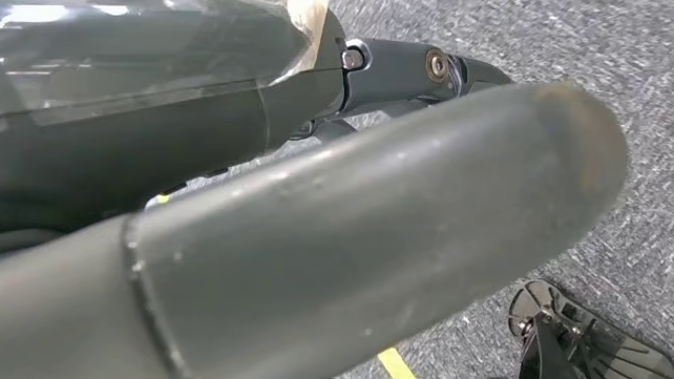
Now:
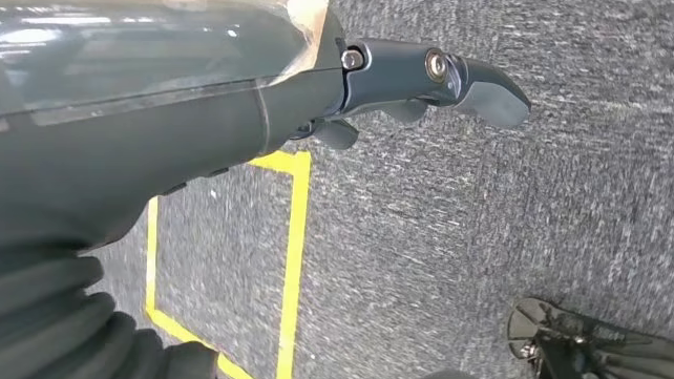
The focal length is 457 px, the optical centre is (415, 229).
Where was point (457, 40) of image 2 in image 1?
out of view
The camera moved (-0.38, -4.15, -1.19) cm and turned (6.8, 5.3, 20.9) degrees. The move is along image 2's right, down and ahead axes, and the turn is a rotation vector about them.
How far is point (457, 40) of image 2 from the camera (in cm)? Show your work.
Same point in image 1: out of view, so can't triangulate
Depth ≈ 31.3 cm
